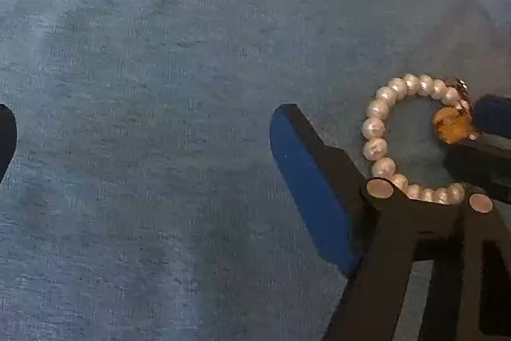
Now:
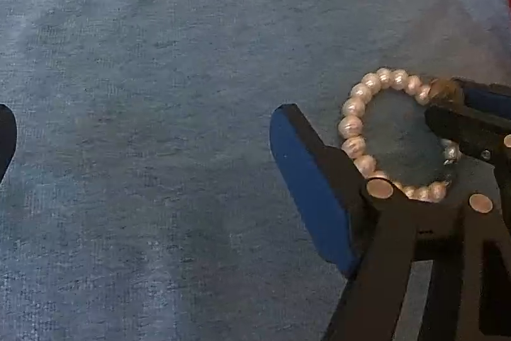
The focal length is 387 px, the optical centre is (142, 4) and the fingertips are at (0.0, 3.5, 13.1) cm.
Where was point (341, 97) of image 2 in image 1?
[361, 100]
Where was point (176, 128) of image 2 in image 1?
[197, 129]
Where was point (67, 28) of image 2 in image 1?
[90, 27]
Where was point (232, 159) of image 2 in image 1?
[253, 161]
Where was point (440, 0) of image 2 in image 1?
[460, 3]
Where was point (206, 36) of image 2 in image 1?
[227, 38]
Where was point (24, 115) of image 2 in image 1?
[47, 114]
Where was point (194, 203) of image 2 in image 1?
[215, 205]
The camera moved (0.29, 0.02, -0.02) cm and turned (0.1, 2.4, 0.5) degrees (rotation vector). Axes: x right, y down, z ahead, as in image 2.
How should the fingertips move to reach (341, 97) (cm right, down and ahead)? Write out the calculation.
In image 1: (361, 100)
Lens distortion: too large to triangulate
Depth by eye ~ 14.8 cm
Right of the camera ~ 8.6 cm
Down from the camera ~ 4.0 cm
From the fingertips = (right, down, depth) - fingertips = (8.6, 4.0, 14.8) - (0.0, 3.5, 13.1) = (8.6, 0.5, 1.7) cm
If I closed now, would that point be between the fingertips? no
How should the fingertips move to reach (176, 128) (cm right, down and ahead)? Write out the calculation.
In image 1: (197, 129)
Lens distortion: small
Corrected for the turn = (197, 129) rotated by (-0.1, -2.4, -0.5) degrees = (182, 129)
Shift in x = 182 - 176 = 6 px, too small to triangulate
Depth by eye ~ 13.8 cm
Right of the camera ~ 1.3 cm
Down from the camera ~ 4.6 cm
From the fingertips = (right, down, depth) - fingertips = (1.3, 4.6, 13.8) - (0.0, 3.5, 13.1) = (1.3, 1.1, 0.7) cm
If I closed now, would that point be between the fingertips? maybe
